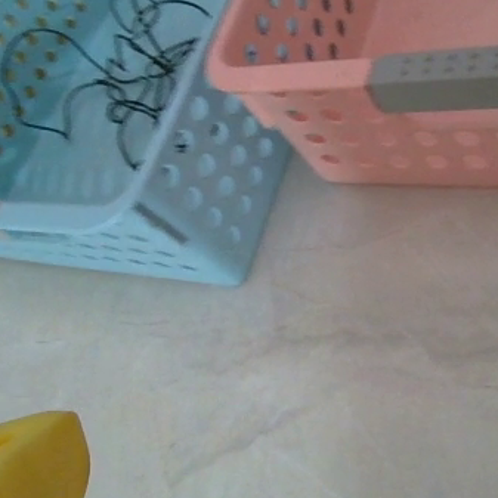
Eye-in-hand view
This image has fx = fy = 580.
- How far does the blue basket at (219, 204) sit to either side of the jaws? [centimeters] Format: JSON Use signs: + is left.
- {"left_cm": 4.6}
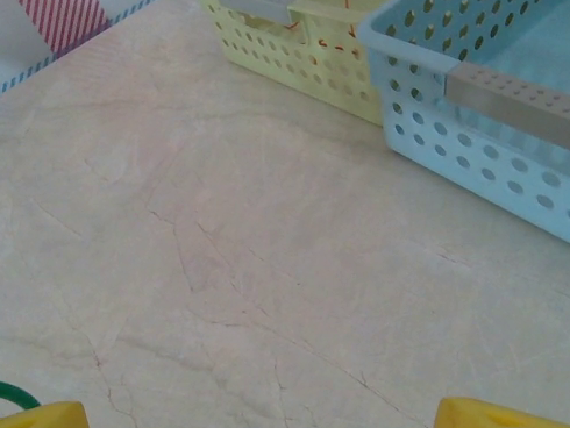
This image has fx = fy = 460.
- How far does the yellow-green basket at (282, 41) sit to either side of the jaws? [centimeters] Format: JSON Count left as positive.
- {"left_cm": -1.8}
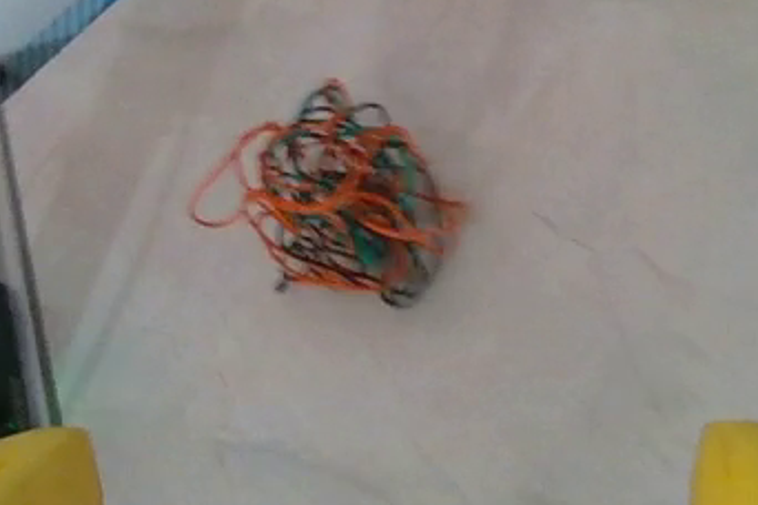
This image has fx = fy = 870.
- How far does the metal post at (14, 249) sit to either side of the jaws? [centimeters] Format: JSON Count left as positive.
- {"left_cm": 20.8}
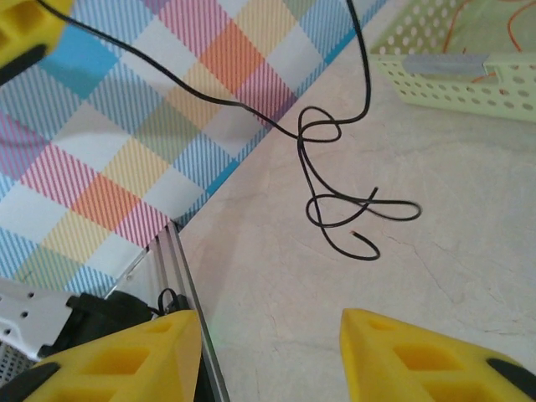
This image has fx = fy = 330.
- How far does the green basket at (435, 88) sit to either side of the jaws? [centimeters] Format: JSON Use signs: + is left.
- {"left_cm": -16.8}
